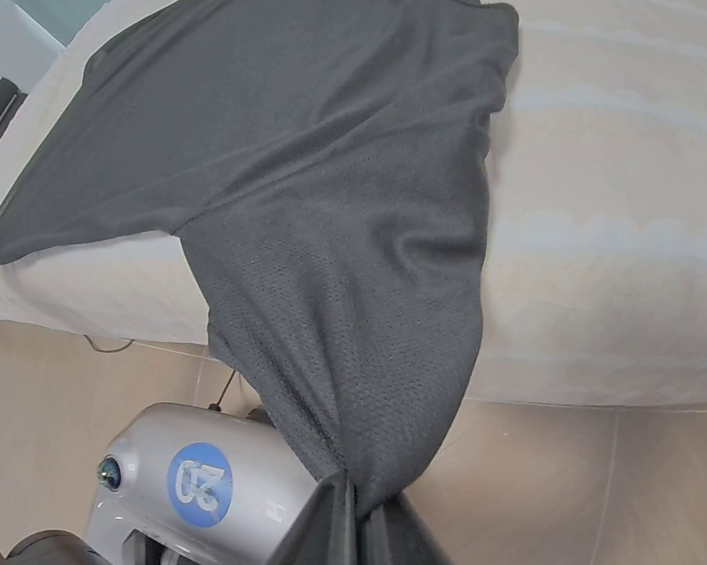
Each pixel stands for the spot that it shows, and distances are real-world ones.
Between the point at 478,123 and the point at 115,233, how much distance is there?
0.795 feet

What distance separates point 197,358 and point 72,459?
605mm

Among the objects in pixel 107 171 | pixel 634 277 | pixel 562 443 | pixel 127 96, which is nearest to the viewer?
pixel 634 277

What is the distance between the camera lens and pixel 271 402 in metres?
0.122

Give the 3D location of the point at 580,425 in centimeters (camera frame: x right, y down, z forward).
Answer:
(36.7, 22.2, 41.8)

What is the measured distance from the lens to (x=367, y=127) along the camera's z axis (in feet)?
0.514

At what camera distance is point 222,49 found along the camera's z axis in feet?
0.793

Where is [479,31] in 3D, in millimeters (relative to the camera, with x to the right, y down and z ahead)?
(76, -153, 160)

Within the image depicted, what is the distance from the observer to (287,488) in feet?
0.945

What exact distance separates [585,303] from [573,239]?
2.8 cm

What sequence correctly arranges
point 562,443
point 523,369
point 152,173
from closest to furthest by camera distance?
point 523,369 → point 152,173 → point 562,443

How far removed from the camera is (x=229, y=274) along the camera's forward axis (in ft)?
0.505

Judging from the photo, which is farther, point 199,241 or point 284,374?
point 199,241

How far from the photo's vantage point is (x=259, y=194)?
164mm

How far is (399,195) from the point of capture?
0.138m

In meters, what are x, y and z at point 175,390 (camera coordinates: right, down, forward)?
(-0.407, 0.239, 0.643)

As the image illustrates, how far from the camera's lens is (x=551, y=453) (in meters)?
0.417

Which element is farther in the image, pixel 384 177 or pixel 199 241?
pixel 199 241

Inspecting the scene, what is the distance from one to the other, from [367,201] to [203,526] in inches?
14.51

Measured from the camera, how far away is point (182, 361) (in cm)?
65.9

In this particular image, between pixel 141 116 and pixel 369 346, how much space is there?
29.6 cm

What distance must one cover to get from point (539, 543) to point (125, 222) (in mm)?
674

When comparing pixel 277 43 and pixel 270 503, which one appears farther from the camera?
pixel 270 503
